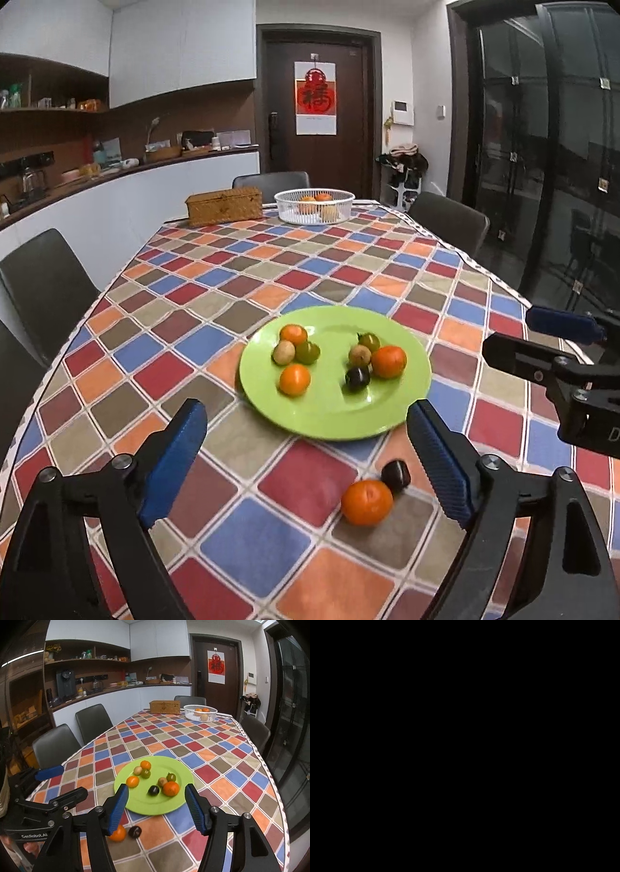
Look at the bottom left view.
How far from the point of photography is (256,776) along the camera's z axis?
309 mm

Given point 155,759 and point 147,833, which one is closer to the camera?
point 147,833

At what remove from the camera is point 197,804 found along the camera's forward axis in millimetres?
84

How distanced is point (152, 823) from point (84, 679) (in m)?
1.819

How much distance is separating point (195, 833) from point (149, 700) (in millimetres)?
2085

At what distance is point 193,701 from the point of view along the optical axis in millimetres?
1168

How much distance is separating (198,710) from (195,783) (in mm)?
717

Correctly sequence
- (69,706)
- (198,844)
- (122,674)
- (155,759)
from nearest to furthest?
1. (198,844)
2. (155,759)
3. (69,706)
4. (122,674)

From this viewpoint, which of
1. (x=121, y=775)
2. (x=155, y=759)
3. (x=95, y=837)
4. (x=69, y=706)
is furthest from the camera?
(x=69, y=706)

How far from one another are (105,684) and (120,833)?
81.78 inches

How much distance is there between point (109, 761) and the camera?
1.450ft

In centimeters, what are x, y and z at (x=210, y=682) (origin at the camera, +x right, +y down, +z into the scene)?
(102.7, -135.2, 181.2)

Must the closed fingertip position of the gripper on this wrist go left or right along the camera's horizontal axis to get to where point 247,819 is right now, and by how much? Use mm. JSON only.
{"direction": "right", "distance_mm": 62}

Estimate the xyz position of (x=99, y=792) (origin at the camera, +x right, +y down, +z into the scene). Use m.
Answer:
(-0.169, 0.115, 0.309)

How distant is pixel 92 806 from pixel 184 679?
218.2cm

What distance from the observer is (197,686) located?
195.5 cm

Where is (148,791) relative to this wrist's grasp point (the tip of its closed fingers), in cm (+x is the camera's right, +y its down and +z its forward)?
(-2.2, 6.2, 16.5)

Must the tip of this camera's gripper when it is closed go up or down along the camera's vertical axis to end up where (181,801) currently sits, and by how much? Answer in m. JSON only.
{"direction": "down", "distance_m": 0.075}

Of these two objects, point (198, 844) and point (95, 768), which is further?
point (95, 768)

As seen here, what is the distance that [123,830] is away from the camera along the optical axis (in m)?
0.197

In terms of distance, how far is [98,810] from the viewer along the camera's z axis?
0.068m

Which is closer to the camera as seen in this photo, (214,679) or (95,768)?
(95,768)

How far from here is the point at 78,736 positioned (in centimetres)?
96.5

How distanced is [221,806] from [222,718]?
83.6cm

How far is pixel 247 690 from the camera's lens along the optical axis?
145.8cm

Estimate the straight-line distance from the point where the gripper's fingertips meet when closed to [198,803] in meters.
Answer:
0.055

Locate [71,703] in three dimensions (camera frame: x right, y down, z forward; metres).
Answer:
(-0.787, -0.462, 0.820)
